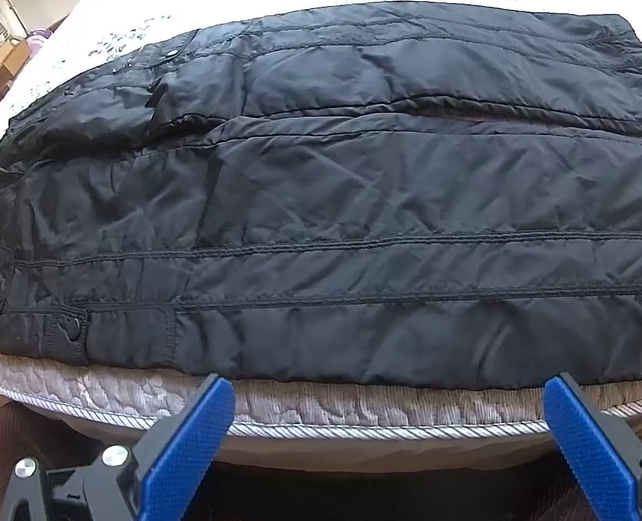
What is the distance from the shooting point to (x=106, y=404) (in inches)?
10.18

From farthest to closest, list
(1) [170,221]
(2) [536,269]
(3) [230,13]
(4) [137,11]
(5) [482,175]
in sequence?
(4) [137,11] > (3) [230,13] > (1) [170,221] > (5) [482,175] > (2) [536,269]

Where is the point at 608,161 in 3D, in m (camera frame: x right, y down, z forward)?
(0.220, -0.082, 0.222)

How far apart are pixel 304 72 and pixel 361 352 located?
254 mm

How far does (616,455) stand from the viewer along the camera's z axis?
5.6 cm

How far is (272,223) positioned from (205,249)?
5.6 centimetres

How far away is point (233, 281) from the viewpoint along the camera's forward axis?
259 millimetres

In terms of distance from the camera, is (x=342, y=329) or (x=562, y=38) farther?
(x=562, y=38)

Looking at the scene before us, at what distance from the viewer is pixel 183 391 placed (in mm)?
249

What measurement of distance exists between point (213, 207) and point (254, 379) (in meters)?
0.14

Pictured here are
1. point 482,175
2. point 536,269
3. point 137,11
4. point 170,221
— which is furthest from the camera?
point 137,11

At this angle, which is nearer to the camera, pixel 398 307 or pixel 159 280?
pixel 398 307

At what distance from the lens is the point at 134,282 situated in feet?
0.91

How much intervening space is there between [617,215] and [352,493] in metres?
0.63

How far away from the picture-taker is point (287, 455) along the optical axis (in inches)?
9.98

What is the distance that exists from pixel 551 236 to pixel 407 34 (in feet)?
0.80

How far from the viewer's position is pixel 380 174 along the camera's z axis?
0.867ft

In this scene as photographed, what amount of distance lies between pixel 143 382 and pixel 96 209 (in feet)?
0.59

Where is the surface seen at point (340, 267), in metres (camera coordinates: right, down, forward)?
(0.013, 0.005, 0.245)

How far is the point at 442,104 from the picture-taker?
273mm

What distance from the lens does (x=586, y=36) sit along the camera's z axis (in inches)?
11.21

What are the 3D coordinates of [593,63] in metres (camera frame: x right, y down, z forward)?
(0.266, -0.210, 0.269)
